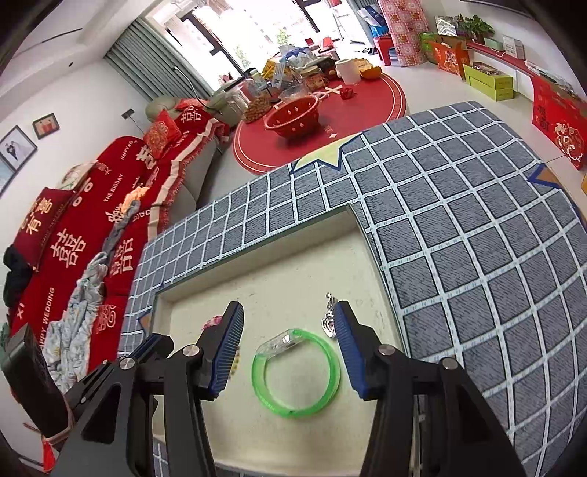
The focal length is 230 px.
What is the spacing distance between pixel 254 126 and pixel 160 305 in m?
0.848

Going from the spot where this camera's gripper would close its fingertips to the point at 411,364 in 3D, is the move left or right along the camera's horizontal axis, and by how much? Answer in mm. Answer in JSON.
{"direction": "right", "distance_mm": 48}

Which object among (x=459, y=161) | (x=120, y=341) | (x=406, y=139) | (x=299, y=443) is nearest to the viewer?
(x=299, y=443)

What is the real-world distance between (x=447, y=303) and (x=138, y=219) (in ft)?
4.222

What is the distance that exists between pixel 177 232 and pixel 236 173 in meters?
1.354

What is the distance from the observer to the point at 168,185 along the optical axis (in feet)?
3.921

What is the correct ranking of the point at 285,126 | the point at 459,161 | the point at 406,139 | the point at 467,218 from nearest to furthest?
the point at 467,218 < the point at 459,161 < the point at 406,139 < the point at 285,126

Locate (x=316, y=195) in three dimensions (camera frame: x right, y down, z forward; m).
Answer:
(0.035, -0.068, 0.268)

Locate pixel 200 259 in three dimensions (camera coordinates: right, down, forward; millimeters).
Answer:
(-131, 14, 325)

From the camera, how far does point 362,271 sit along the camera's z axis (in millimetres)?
189

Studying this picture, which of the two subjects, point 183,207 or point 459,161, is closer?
point 459,161

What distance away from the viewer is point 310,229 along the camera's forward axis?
0.687 feet

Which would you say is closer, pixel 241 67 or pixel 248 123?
pixel 248 123

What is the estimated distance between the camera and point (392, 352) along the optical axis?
7.4 cm

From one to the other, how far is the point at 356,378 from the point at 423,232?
0.154 metres

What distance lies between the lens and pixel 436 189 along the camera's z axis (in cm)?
18.6

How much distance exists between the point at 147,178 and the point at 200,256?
1741 millimetres

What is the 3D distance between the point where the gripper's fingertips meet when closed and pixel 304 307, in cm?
7.2

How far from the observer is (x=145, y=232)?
3.200 ft

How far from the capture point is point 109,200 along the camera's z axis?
50.94 inches

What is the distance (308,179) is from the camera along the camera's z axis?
0.291 metres

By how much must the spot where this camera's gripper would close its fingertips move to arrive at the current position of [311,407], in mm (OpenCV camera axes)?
(17, 81, 10)

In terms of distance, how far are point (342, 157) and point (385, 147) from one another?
0.061m

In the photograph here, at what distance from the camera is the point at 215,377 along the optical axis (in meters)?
0.070

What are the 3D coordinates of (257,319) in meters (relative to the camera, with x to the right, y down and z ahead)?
(-0.030, 0.068, 0.216)

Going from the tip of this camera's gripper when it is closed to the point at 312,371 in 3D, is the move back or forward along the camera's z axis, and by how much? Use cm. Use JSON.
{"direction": "forward", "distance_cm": 3.5}
